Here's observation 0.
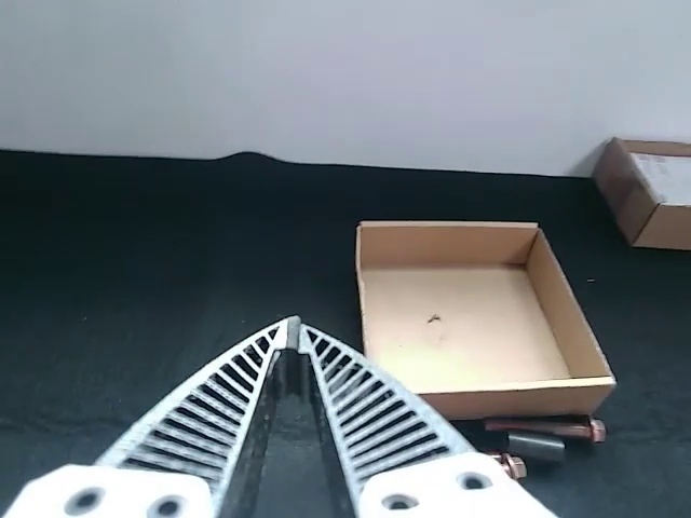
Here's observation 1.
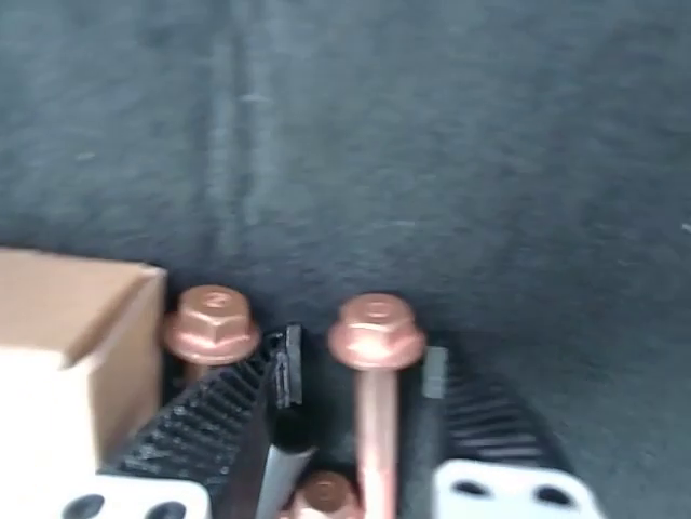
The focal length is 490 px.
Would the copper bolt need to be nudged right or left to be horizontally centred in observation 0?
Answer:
left
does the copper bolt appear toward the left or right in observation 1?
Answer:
left
